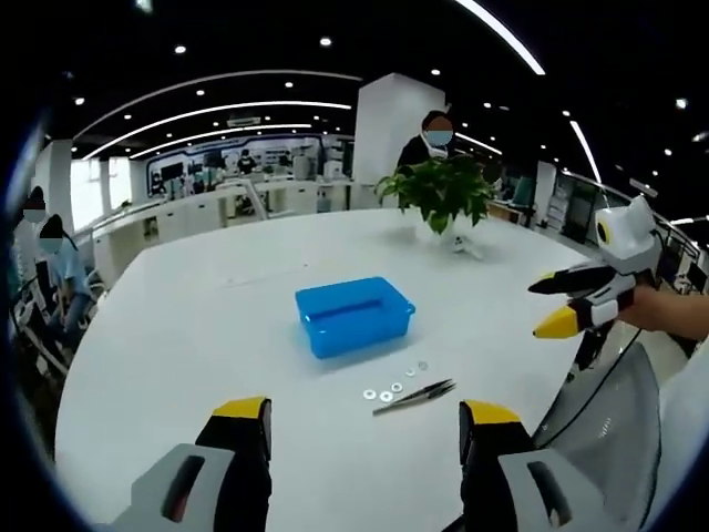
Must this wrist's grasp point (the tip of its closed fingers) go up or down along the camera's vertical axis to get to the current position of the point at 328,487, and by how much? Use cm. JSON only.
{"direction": "down", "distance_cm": 14.6}

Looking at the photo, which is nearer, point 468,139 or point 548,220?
point 468,139

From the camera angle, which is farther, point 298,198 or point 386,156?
point 386,156

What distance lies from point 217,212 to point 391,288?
2398 millimetres

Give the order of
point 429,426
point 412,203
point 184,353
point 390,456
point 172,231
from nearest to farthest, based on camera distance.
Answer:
point 390,456
point 429,426
point 184,353
point 412,203
point 172,231

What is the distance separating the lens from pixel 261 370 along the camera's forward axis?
0.299m

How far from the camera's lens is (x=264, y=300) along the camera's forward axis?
0.449 m

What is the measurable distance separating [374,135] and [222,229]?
8.839 ft

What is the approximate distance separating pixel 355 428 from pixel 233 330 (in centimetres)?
27.2

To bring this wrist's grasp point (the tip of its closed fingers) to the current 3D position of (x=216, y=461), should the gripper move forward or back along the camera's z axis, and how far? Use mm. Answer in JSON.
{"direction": "back", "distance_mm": 69}

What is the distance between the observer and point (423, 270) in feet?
2.002

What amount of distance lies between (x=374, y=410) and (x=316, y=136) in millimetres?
5503

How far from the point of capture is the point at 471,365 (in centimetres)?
33.0

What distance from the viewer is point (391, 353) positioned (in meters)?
0.353

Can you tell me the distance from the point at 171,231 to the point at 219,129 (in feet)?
11.154

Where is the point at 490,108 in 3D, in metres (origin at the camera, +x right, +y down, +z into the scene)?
(2.266, -3.305, 2.951)

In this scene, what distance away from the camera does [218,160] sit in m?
3.731

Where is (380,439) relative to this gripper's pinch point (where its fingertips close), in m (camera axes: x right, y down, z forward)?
(0.011, 0.116, 0.112)

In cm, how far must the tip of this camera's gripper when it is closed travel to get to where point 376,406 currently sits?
17.9

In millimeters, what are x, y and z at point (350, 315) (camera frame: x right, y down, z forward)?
(-31, 52, 422)

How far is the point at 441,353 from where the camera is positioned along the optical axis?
0.355 m

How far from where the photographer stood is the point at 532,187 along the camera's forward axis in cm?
139.8

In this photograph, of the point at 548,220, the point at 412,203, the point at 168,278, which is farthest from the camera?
the point at 548,220

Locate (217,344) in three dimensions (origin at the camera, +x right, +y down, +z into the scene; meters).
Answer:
(-0.254, 0.097, 0.329)

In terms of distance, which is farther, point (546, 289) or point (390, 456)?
point (546, 289)

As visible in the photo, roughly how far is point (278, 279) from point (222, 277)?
16.4cm

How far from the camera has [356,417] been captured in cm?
25.2
